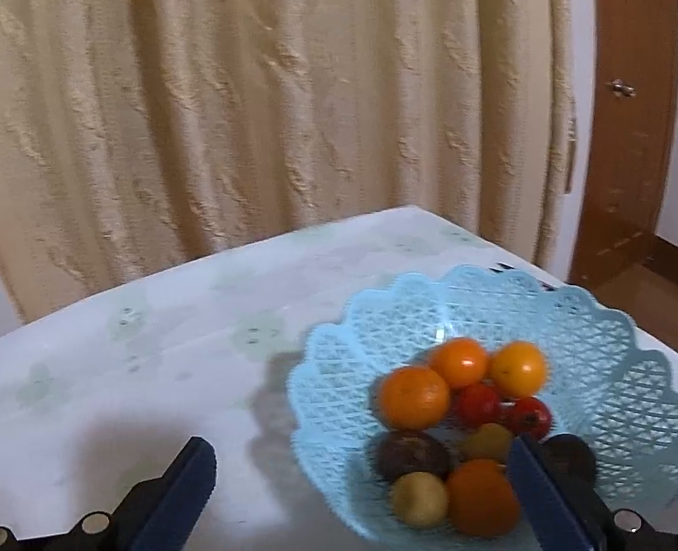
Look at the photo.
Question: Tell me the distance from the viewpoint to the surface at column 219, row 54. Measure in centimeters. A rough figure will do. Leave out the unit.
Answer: 57

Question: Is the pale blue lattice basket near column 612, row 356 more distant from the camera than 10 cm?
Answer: Yes

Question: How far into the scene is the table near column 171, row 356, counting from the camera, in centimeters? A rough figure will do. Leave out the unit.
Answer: 31

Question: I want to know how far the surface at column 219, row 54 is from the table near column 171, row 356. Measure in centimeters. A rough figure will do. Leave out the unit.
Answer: 51

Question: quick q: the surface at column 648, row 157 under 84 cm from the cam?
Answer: No

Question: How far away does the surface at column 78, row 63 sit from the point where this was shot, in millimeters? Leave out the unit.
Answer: 375

